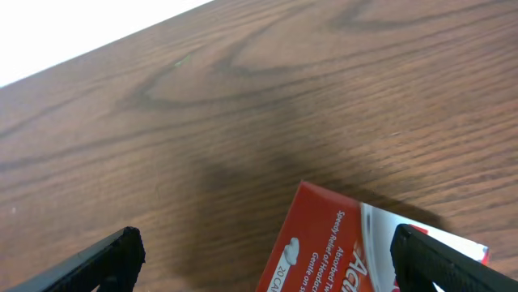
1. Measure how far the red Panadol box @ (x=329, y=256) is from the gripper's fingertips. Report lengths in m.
0.047
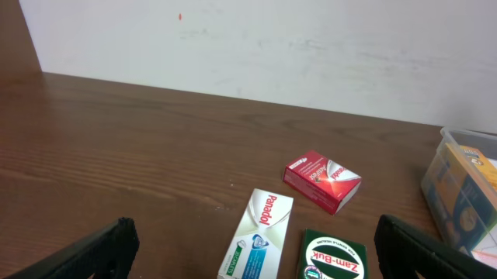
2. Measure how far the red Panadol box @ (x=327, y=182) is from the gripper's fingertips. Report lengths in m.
0.265
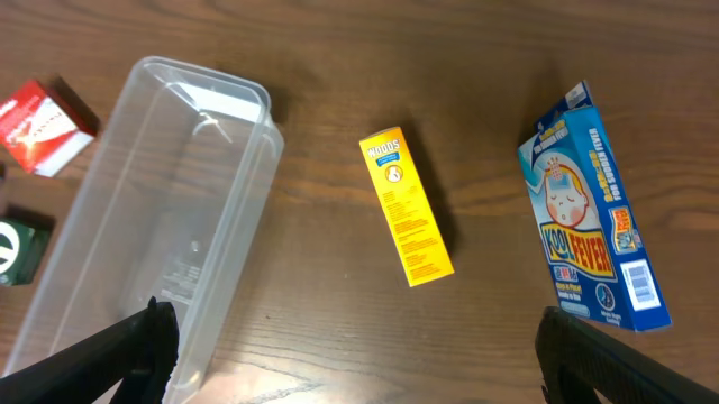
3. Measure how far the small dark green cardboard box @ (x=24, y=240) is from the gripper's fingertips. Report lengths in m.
0.449
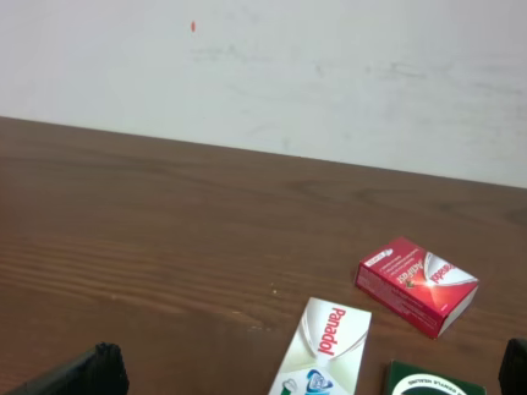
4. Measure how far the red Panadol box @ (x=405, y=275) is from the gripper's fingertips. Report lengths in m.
0.267
